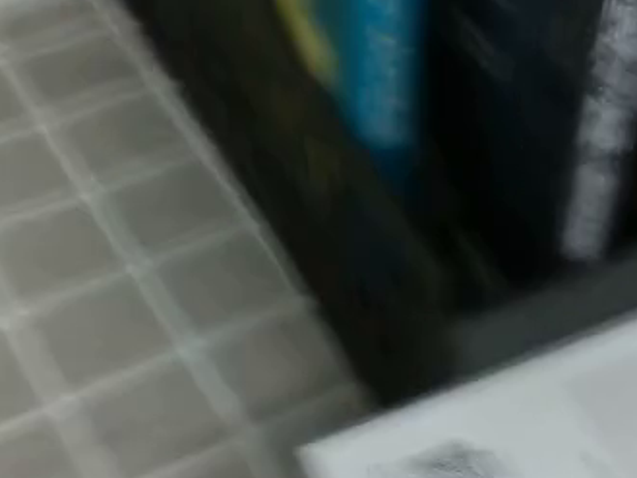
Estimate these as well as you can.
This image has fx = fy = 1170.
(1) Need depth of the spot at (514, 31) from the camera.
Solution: about 33.5 centimetres
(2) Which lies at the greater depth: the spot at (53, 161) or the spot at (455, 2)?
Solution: the spot at (53, 161)
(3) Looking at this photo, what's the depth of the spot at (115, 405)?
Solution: about 39.9 centimetres
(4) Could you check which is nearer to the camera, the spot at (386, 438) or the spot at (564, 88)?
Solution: the spot at (564, 88)
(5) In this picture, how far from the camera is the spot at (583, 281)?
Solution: about 37.2 centimetres
